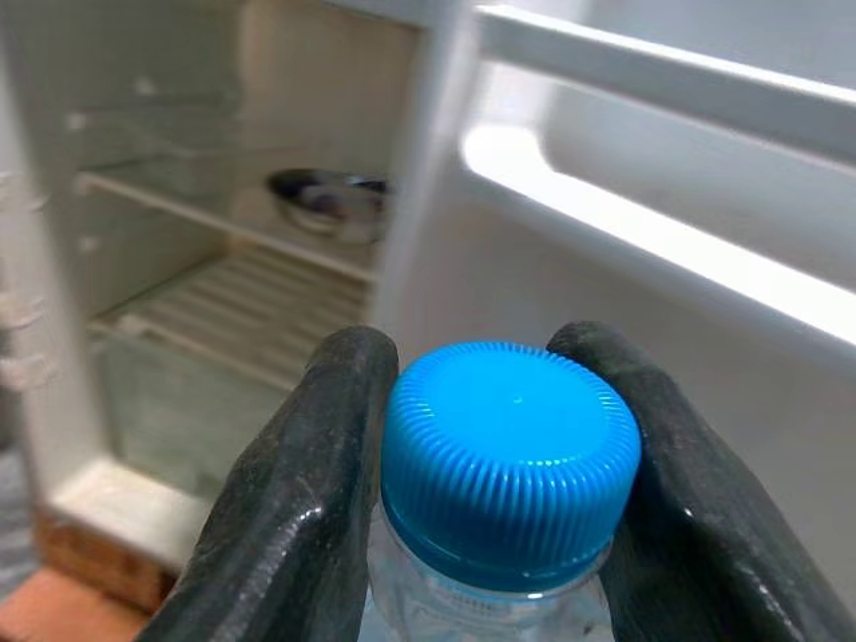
> is the blue cap thinner than 5 centimeters across
Return a boolean.
true
> what is distance of the blue cap to the camera
In centimeters, please.
6.1 centimeters
